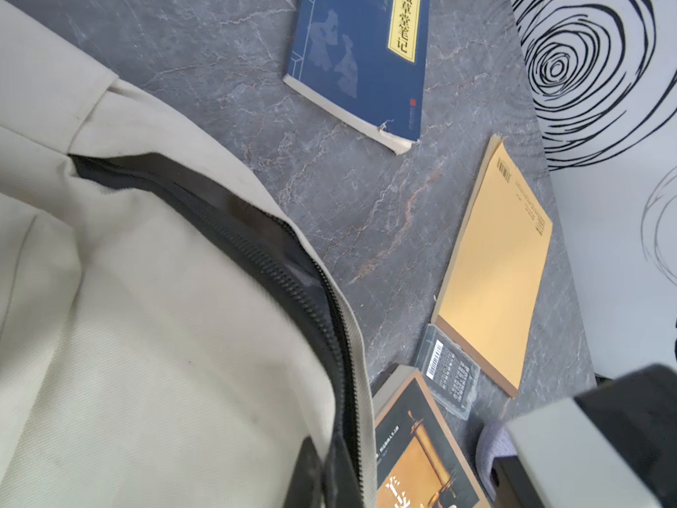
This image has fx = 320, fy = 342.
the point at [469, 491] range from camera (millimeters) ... 304
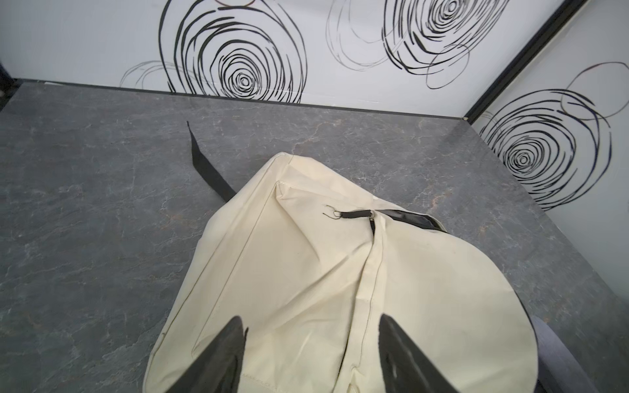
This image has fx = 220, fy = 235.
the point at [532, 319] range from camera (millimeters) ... 347
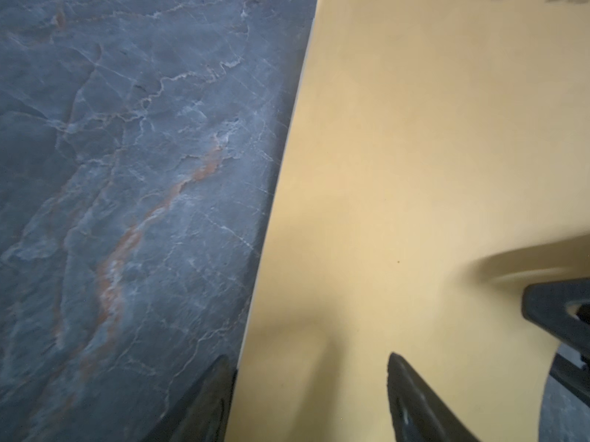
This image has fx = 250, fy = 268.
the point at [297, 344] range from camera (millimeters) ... 112
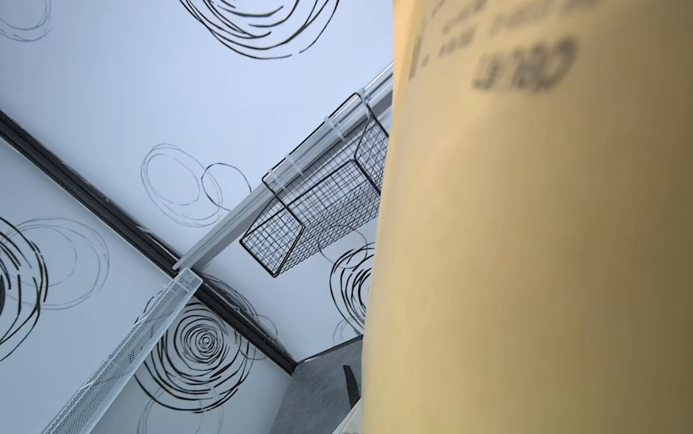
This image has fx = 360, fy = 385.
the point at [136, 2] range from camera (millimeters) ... 634
